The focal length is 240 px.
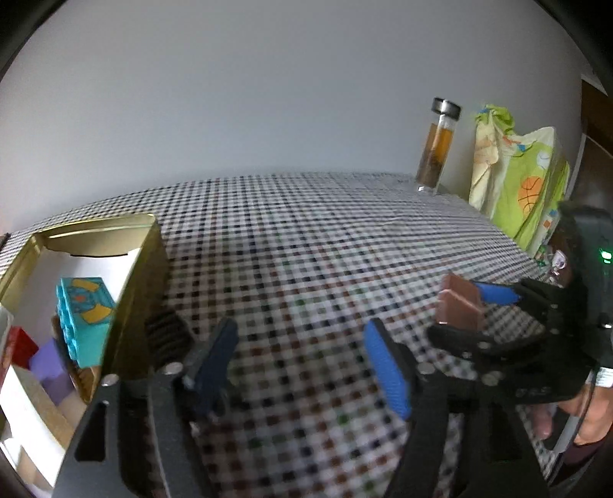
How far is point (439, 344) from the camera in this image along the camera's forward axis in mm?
129

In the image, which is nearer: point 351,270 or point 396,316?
point 396,316

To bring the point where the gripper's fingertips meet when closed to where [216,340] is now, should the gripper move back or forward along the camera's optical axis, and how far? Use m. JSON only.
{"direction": "back", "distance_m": 0.037}

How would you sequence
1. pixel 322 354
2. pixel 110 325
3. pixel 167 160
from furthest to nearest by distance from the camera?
pixel 167 160 > pixel 322 354 > pixel 110 325

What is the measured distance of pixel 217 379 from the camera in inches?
3.36

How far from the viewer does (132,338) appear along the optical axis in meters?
0.108

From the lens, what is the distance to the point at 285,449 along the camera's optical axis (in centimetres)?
9.9

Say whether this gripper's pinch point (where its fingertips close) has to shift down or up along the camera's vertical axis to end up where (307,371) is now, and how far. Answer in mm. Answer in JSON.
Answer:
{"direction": "down", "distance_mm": 37}

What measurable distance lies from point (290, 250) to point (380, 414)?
16.8cm

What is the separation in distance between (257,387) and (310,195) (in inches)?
10.87

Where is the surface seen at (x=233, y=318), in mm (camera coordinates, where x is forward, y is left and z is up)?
(165, 49, -43)

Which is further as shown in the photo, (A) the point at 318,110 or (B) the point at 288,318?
(A) the point at 318,110

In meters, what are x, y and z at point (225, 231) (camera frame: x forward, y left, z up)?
(0.246, 0.082, 0.032)

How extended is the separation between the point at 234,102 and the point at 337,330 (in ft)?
1.152

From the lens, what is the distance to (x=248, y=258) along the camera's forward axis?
217 millimetres

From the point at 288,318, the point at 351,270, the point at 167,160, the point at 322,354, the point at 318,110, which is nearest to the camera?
the point at 322,354

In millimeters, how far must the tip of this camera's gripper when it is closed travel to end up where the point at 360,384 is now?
62

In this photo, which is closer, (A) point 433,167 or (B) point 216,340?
(B) point 216,340

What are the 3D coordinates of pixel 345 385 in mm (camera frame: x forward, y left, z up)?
(134, -29, -81)

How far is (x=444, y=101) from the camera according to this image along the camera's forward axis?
30.8 cm

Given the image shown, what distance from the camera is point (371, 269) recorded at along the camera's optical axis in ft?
0.738

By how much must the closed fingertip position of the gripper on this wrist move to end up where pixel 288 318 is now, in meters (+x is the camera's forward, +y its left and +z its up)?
(0.041, 0.008, -0.008)

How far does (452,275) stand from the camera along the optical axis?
0.176 meters

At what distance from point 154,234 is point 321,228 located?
0.589 ft

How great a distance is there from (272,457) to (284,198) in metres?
0.300

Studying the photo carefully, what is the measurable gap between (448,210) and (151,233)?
1.569 feet

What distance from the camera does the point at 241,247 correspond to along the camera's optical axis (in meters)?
0.230
